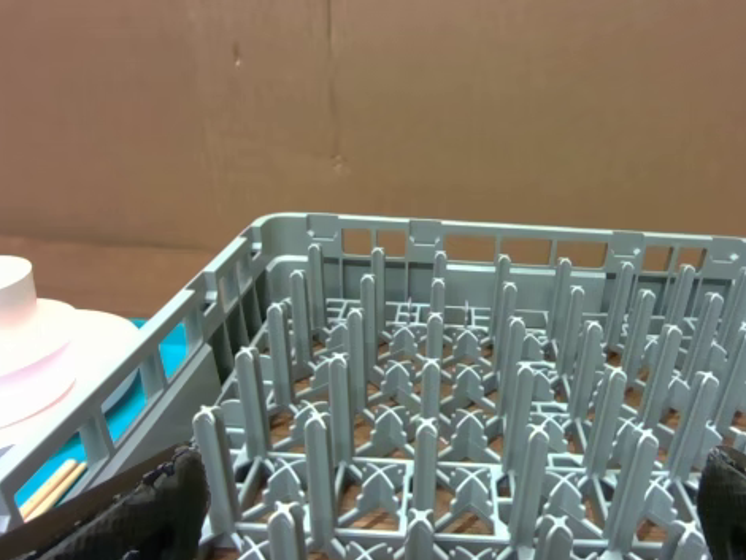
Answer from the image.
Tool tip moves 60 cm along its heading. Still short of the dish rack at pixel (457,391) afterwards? nope
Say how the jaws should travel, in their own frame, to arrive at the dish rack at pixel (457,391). 0.3 cm right / 15.7 cm down / 23.9 cm forward
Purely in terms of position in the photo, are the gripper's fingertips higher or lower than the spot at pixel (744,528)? higher
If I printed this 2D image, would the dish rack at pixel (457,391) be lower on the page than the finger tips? nope
